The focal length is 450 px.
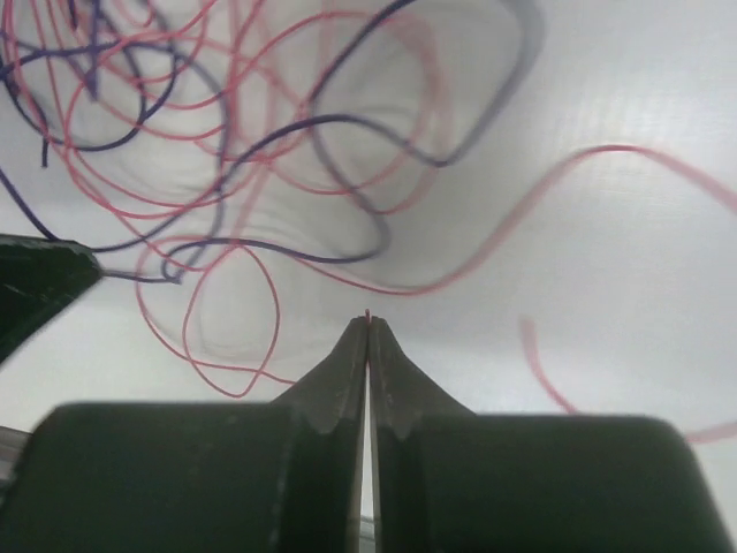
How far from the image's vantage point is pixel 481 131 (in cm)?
15.5

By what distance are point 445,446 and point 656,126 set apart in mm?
151

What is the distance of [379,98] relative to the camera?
0.158m

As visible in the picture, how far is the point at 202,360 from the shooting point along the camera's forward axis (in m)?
0.207

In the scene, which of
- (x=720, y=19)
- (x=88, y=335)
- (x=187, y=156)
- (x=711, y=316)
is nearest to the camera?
(x=720, y=19)

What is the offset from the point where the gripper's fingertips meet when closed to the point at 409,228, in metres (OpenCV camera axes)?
(0.016, -0.035, 0.020)

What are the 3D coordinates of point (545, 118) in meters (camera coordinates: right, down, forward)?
(0.058, -0.052, 0.149)

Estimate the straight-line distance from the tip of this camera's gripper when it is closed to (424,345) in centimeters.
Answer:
4.2

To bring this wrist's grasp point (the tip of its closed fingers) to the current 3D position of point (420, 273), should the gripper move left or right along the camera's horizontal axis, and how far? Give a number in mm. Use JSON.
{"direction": "right", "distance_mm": 21}

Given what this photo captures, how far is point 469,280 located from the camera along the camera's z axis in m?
0.171

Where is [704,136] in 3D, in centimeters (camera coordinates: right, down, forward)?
(10.4, -4.3, 13.9)

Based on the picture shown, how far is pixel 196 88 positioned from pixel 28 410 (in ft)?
0.660

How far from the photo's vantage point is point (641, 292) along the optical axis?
159 millimetres

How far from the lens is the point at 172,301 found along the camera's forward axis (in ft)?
0.659

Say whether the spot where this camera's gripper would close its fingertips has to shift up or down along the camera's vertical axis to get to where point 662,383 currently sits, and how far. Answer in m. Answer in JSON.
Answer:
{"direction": "down", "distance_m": 0.023}

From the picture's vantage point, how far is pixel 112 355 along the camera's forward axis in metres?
0.217

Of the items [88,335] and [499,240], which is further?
[88,335]

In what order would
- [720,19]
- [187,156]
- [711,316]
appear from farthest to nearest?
[187,156] > [711,316] > [720,19]

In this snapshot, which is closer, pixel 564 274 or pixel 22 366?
pixel 564 274

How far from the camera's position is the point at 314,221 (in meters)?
0.176

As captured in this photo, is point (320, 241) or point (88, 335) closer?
point (320, 241)

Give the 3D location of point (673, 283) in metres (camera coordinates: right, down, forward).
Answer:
(0.106, 0.003, 0.155)

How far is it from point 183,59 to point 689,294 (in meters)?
0.201

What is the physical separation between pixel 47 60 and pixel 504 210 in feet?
0.613

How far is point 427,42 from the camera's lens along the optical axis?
0.491 ft

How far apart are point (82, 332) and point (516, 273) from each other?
20.3 cm
